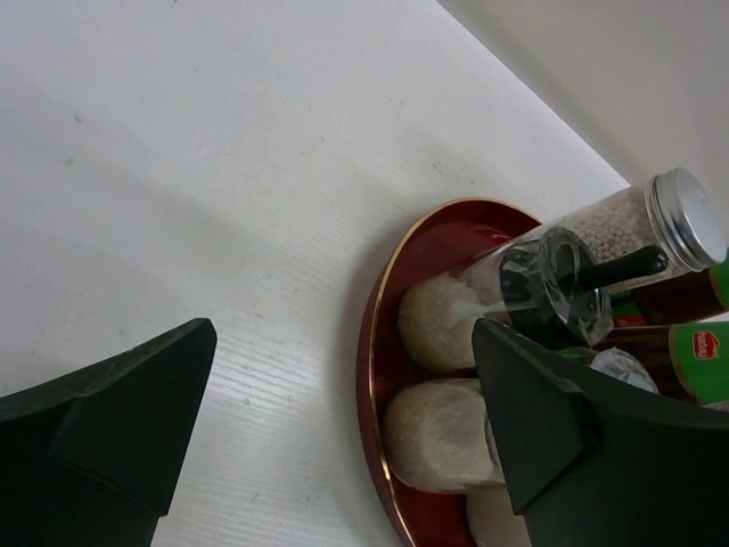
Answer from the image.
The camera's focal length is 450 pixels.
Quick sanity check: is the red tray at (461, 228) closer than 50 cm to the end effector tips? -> Yes
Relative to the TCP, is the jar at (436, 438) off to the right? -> Yes
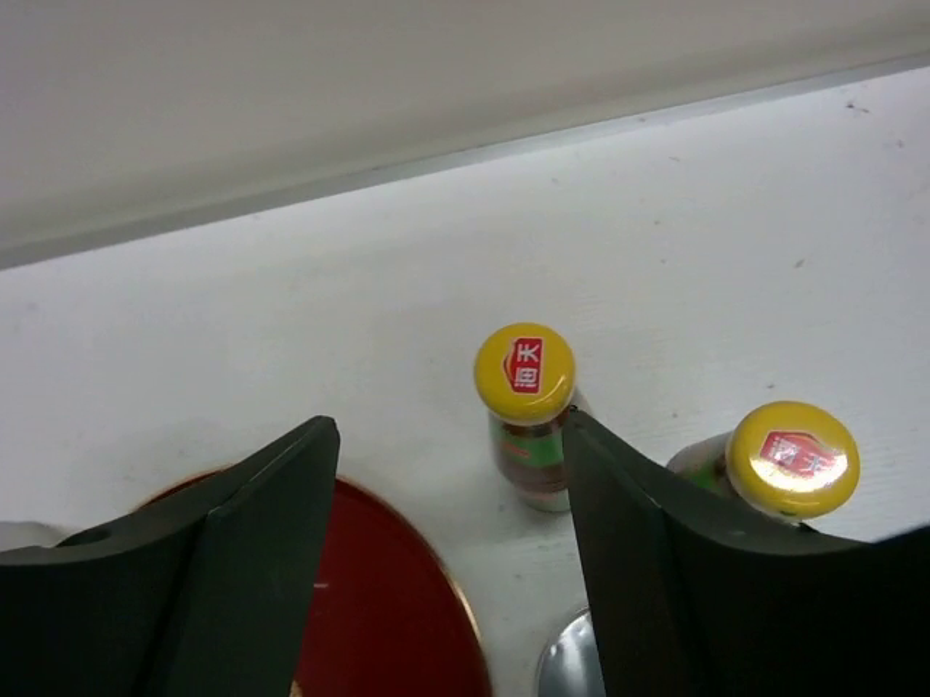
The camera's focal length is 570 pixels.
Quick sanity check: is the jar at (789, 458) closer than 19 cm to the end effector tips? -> Yes
